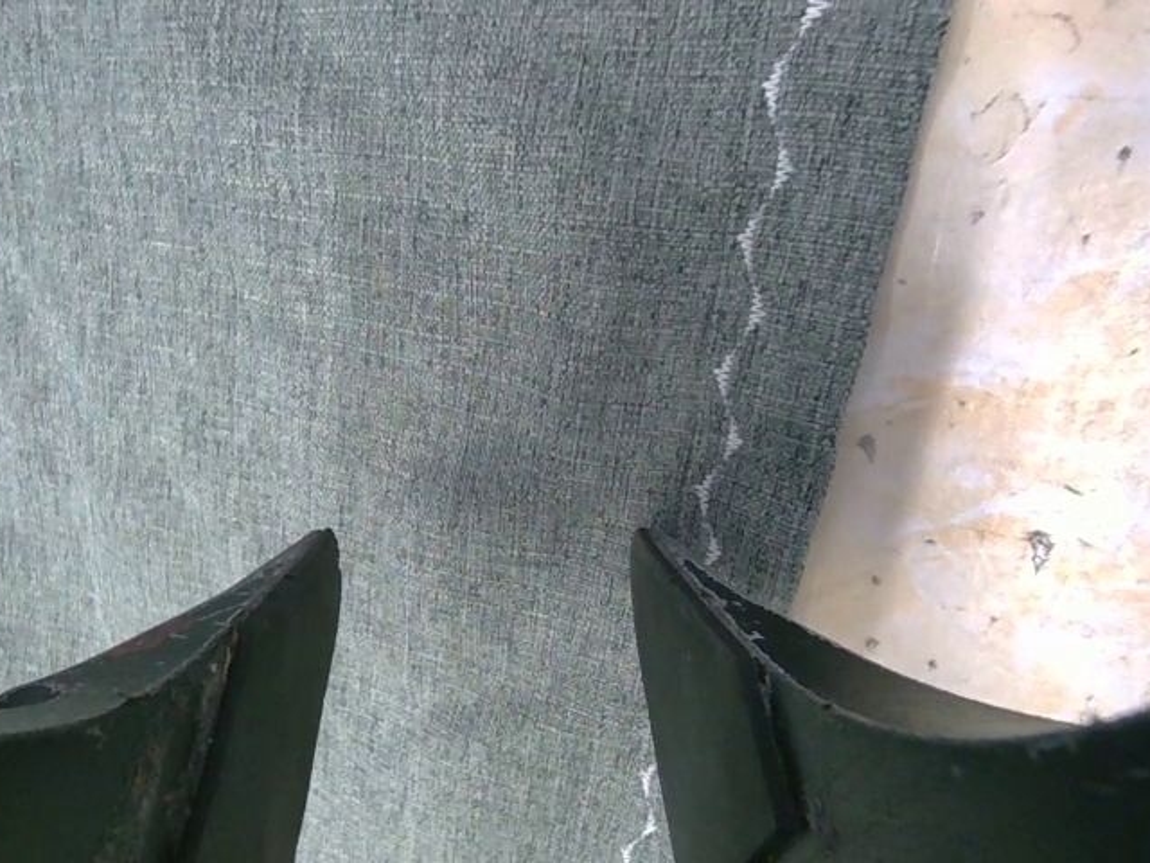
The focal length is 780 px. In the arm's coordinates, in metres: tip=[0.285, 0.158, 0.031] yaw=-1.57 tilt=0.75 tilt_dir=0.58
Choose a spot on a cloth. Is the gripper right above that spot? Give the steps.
Cloth: at (227, 274)
Going straight down, the gripper lands at: (519, 518)
Offset right in the picture: about -0.075 m
Offset up in the picture: about 0.047 m
Picture right, in the arm's axes = (cos(yaw), sin(yaw)) = (cos(-1.57), sin(-1.57)) = (0.001, -1.000)
Picture up, in the arm's axes = (-sin(yaw), cos(yaw)) = (1.000, 0.001)
Move = offset right * picture right + offset up * picture up = -0.075 * (0.001, -1.000) + 0.047 * (1.000, 0.001) = (0.047, 0.075) m
Goal = tip + move = (0.285, 0.158) + (0.047, 0.075) = (0.332, 0.233) m
Distance to move = sqrt(0.047^2 + 0.075^2) = 0.089 m
Lined up (within 0.02 m)? 0.089 >= 0.02, so no
